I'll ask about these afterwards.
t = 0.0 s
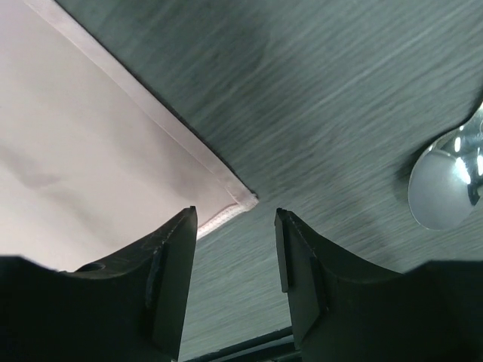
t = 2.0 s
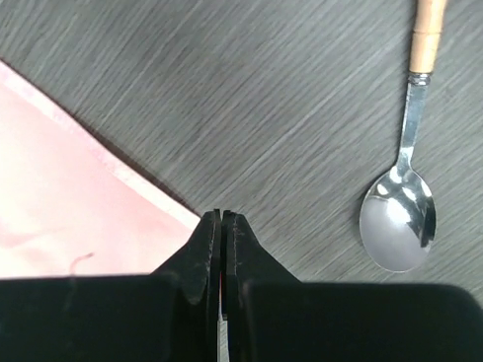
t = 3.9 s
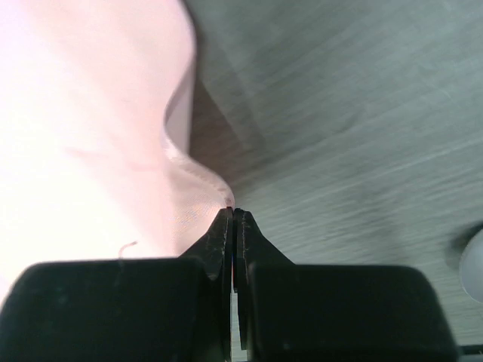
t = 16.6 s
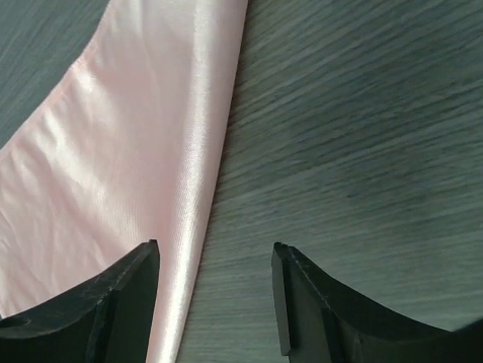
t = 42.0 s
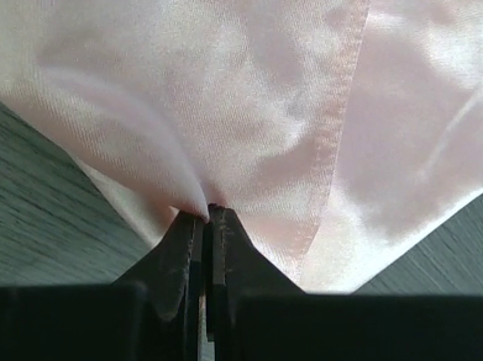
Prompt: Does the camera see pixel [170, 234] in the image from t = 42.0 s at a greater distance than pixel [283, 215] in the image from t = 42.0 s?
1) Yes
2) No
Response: 2)

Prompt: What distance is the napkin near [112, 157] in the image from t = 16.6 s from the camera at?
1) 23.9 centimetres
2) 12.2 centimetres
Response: 1)

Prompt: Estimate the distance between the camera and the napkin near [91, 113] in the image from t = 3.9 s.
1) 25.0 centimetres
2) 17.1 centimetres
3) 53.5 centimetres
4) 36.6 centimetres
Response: 2)

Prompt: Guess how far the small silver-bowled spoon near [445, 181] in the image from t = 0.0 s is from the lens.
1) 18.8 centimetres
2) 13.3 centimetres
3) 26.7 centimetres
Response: 2)

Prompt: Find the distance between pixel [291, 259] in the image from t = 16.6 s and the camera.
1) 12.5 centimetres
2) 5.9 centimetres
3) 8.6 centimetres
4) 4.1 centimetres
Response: 1)

